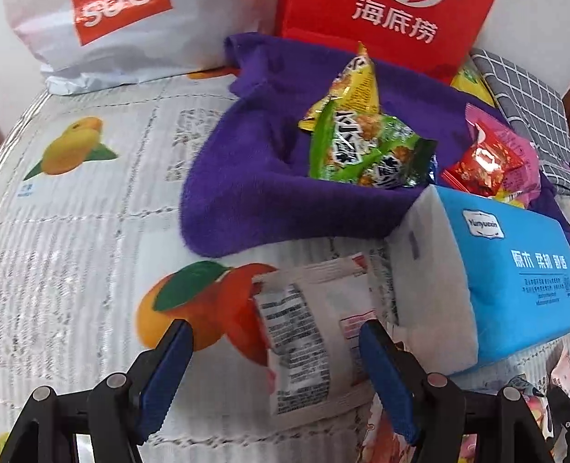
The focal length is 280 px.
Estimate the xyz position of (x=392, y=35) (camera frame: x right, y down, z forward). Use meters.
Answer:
(0.117, -0.213, 0.233)

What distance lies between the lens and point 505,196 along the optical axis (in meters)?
0.191

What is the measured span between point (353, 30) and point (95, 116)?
0.261 meters

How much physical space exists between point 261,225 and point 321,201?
3.2cm

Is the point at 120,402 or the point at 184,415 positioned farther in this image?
the point at 184,415

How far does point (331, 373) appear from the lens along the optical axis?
0.352 ft

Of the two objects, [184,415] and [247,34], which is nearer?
[184,415]

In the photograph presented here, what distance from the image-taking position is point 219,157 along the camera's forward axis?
0.443ft

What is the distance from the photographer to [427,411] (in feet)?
0.198

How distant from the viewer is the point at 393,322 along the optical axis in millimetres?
141

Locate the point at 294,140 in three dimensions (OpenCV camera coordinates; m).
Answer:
(0.007, -0.063, 0.187)

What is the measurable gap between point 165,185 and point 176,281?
64mm

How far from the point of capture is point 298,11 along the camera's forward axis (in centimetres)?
21.5

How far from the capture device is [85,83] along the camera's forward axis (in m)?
0.201

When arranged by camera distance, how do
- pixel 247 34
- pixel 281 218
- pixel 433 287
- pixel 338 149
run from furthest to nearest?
1. pixel 247 34
2. pixel 338 149
3. pixel 281 218
4. pixel 433 287

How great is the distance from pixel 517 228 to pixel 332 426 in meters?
0.141

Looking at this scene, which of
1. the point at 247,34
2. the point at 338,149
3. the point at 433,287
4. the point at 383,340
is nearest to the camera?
the point at 383,340

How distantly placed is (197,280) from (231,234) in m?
0.028

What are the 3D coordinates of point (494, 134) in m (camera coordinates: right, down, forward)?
(0.186, -0.090, 0.188)

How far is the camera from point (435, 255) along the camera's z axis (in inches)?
4.57

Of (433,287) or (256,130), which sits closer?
(433,287)

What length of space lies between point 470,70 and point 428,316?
1.304ft

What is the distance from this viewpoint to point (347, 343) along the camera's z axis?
113 millimetres
